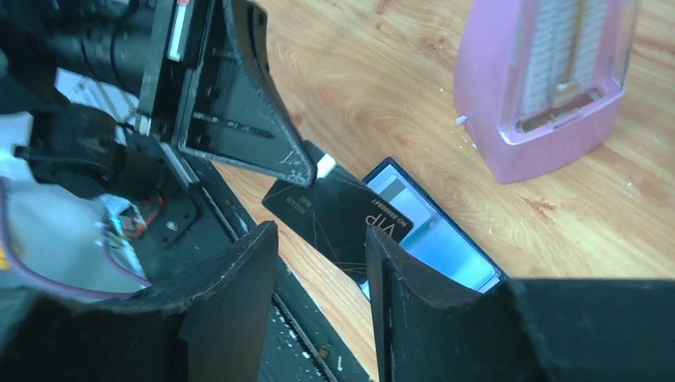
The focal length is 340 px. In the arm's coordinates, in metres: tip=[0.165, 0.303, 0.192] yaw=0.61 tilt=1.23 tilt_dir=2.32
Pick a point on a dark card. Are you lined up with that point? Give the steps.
Dark card: at (326, 211)
Where the gripper would land, going straight down: (406, 267)
Error right in the picture ≈ -0.022 m
Error up in the picture ≈ 0.025 m
Picture right, in the arm's axes = (cos(yaw), sin(yaw)) = (cos(0.61), sin(0.61)) = (0.820, 0.573)
Picture up, in the arm's axes = (-sin(yaw), cos(yaw)) = (-0.573, 0.820)
Move = error right × picture right + error up × picture up = -0.022 × (0.820, 0.573) + 0.025 × (-0.573, 0.820) = (-0.032, 0.008) m
Goal = tip + move = (0.165, 0.303) + (-0.032, 0.008) = (0.133, 0.311) m
Length of the move = √((-0.032)² + 0.008²) = 0.033 m
Lined up (within 0.02 m)? 0.033 ≥ 0.02, so no
